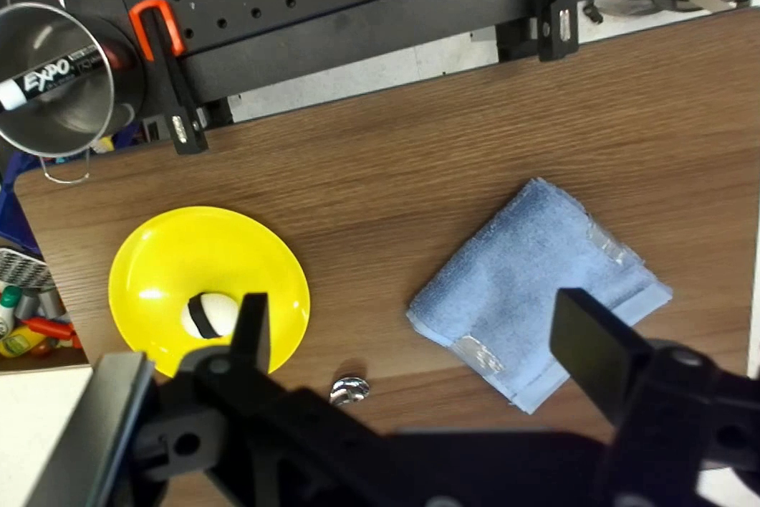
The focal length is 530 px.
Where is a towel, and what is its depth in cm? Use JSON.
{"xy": [540, 251], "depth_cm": 44.5}
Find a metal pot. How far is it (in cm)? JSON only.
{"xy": [31, 32], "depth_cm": 39.0}
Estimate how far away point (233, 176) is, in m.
0.467
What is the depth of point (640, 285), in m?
0.456
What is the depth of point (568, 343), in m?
0.152
